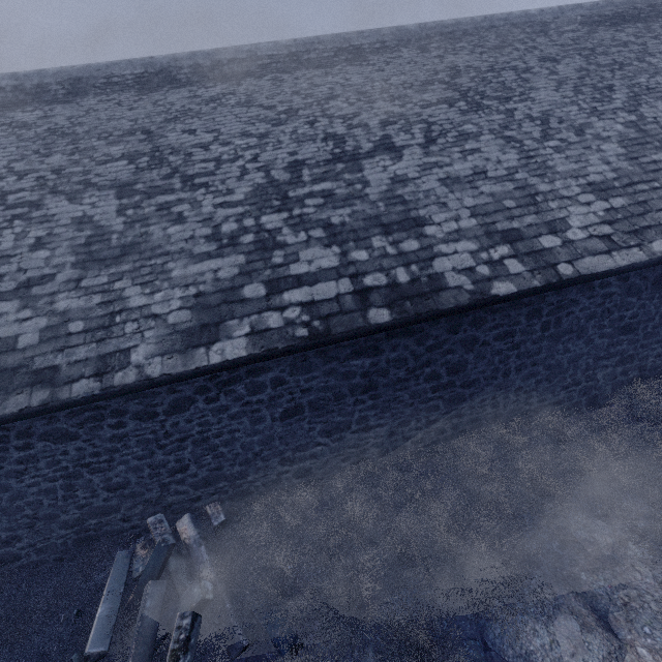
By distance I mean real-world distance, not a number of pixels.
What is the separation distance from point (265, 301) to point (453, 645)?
461 centimetres

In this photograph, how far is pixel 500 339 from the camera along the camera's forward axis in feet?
18.3

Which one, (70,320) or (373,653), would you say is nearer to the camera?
(373,653)

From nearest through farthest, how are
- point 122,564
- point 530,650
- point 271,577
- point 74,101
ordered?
point 530,650 < point 271,577 < point 122,564 < point 74,101

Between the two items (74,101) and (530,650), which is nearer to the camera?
(530,650)

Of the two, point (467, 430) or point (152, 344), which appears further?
point (467, 430)

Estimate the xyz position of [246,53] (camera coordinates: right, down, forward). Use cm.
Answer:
(-226, -745, 888)

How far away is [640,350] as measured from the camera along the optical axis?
628 centimetres

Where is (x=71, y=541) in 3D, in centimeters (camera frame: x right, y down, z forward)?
(-402, 327, 514)

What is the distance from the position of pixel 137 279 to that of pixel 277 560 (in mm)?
4602

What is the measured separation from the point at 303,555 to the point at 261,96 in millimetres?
9565

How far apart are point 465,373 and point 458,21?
10.7 meters

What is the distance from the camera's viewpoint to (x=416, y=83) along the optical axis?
27.0 feet

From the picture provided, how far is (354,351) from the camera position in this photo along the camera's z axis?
5.11 meters

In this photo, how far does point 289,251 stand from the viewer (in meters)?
5.49

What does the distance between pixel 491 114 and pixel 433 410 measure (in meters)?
6.73

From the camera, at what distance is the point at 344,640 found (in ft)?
11.7

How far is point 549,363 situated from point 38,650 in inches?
325

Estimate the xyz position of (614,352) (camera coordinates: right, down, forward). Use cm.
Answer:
(529, 40, 617)

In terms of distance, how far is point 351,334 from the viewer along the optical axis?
190 inches

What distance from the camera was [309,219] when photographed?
587cm

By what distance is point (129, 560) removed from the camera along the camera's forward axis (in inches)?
189

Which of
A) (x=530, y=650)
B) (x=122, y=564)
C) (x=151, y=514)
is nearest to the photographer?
(x=530, y=650)
